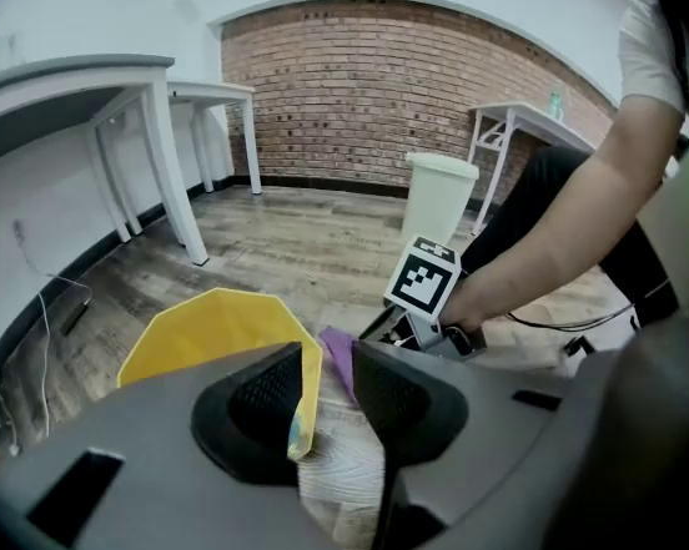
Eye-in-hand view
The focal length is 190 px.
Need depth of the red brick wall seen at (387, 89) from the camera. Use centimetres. From where the picture was taken, the red brick wall seen at (387, 89) is about 90.9 cm away.
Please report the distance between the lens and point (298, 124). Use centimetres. Point (298, 124) appears at a camera distance of 111.7 cm.
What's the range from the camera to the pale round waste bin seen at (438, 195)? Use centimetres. The camera sees the pale round waste bin seen at (438, 195) at a depth of 74.0 cm.
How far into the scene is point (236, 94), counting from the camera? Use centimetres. Point (236, 94) appears at a camera distance of 69.7 cm.
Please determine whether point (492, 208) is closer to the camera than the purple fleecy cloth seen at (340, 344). nope
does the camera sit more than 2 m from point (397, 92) nope
